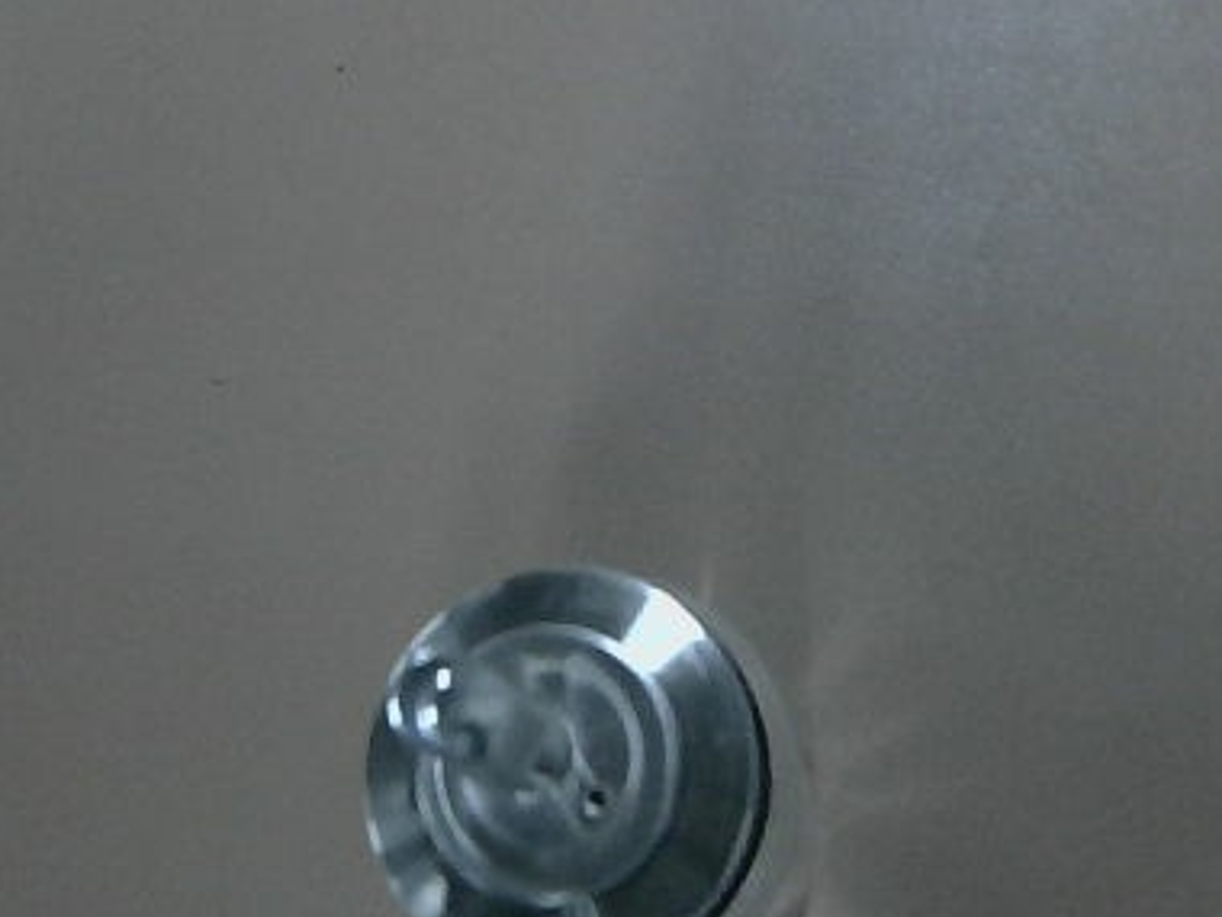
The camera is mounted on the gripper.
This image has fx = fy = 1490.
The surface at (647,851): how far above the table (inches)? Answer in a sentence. Relative to the table, the height of the surface at (647,851) is 6.6 inches.
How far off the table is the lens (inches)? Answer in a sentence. The lens's height over the table is 14.1 inches.
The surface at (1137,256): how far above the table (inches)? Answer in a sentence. Relative to the table, the height of the surface at (1137,256) is 0.0 inches.
